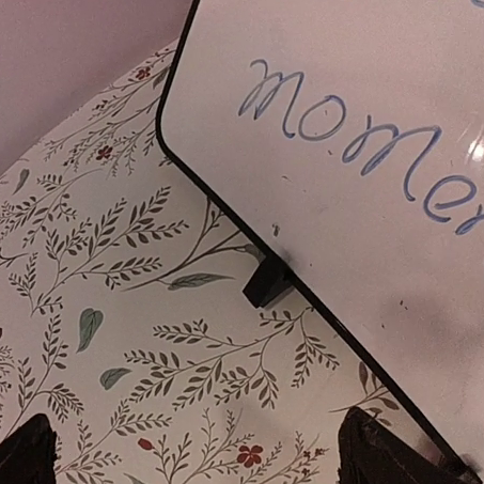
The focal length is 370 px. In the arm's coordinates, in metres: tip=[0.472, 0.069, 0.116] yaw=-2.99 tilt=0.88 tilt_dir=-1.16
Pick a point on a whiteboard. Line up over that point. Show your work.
Whiteboard: pixel (357, 124)
Going straight down, the gripper lands at: (255, 412)
Offset right in the image ≈ 0.068 m
Offset up in the image ≈ 0.115 m
Image right, in the arm's axes = (cos(yaw), sin(yaw)) = (cos(-2.99), sin(-2.99)) = (-0.989, -0.151)
Image up, in the arm's axes = (-sin(yaw), cos(yaw)) = (0.151, -0.989)
Move = offset right × image right + offset up × image up = 0.068 × (-0.989, -0.151) + 0.115 × (0.151, -0.989) = (-0.050, -0.124) m
Target = tip + move = (0.472, 0.069) + (-0.050, -0.124) = (0.422, -0.055) m
Distance to move = √((-0.050)² + (-0.124)²) = 0.134 m
Lined up before moving (within 0.02 m)? 0.134 ≥ 0.02, so no
